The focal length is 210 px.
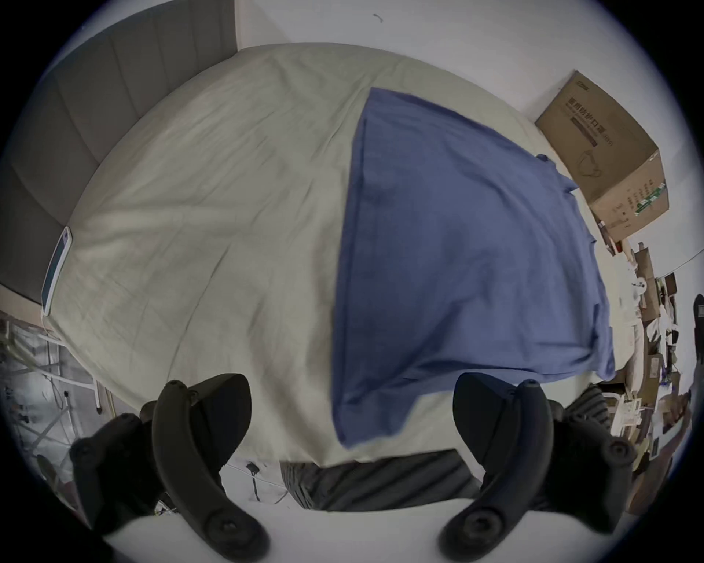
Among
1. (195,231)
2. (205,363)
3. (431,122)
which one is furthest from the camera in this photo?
(431,122)

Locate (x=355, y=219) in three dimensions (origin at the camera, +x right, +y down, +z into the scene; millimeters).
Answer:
(2, -57, 180)

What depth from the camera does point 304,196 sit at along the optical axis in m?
0.180

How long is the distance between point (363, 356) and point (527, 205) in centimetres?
34.0

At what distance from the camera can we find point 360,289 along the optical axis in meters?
0.165

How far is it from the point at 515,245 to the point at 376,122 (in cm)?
24.7

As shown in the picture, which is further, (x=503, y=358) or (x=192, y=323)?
(x=503, y=358)

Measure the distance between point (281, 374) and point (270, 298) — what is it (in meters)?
0.060

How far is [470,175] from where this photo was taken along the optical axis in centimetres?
23.0

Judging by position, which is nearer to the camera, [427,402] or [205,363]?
[205,363]

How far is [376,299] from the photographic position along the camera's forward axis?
16.5 centimetres

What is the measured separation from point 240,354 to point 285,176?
170mm

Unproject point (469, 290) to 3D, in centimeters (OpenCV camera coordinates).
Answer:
(11.1, 0.8, 17.9)

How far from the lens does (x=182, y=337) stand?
0.137 meters

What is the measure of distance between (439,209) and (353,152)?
0.114m

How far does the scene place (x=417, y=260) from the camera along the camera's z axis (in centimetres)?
17.8

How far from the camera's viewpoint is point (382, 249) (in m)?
0.176

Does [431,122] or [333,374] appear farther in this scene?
[431,122]

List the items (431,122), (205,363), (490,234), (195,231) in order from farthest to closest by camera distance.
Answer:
(431,122), (490,234), (195,231), (205,363)

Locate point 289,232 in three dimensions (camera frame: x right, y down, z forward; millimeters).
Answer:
(-53, -42, 168)

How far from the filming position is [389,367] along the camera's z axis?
0.158 m

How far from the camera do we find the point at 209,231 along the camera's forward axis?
6.33 inches

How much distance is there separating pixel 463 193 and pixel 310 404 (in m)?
0.274
